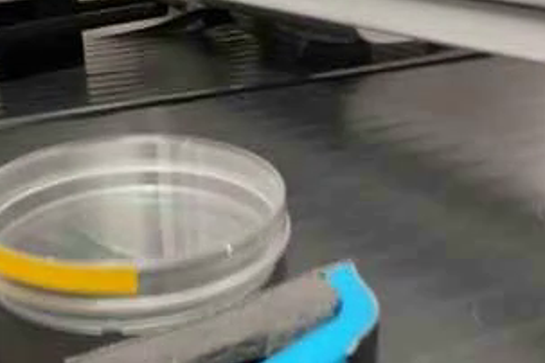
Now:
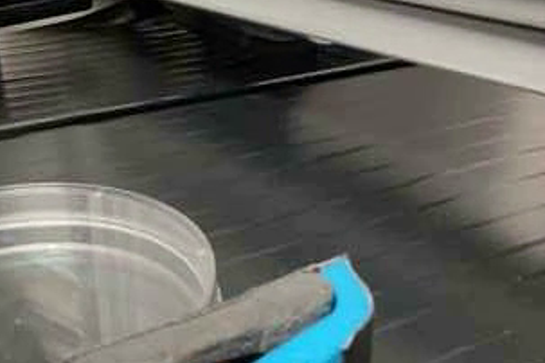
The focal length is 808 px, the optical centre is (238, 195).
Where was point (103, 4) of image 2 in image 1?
[177, 13]
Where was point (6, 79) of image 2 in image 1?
[90, 74]
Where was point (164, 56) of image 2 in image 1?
[232, 56]
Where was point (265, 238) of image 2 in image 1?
[316, 190]
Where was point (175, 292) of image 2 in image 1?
[239, 218]
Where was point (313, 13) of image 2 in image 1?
[364, 8]
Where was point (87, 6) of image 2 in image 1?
[163, 13]
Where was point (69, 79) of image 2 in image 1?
[147, 74]
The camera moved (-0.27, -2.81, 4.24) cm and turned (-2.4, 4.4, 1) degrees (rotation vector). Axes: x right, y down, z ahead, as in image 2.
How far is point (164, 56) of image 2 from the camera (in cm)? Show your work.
Same point in image 1: (232, 56)
Lens distortion: small
Without the rotation = (232, 56) rotated by (2.4, -4.4, -1) degrees = (167, 21)
Parallax in y = 21 − 56 = -35 px
Pixels from centre = 21 − 195 = -174 px
Depth = (focal length × move down − pixels from centre × move ahead) / parallax = (808 × (-2.81) − (-174) × 4.24) / (-35) = (-2270.48 − (-737.76)) / (-35) = -1532.72 / (-35) = 43.8 cm
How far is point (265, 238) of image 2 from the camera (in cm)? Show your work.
Same point in image 1: (316, 190)
Lens distortion: small
Without the rotation = (316, 190) rotated by (2.4, -4.4, -1) degrees = (253, 155)
Parallax in y = 155 − 238 = -83 px
Pixels from centre = 155 − 195 = -40 px
Depth = (focal length × move down − pixels from centre × move ahead) / parallax = (808 × (-2.81) − (-40) × 4.24) / (-83) = (-2270.48 − (-169.6)) / (-83) = -2100.88 / (-83) = 25.3 cm
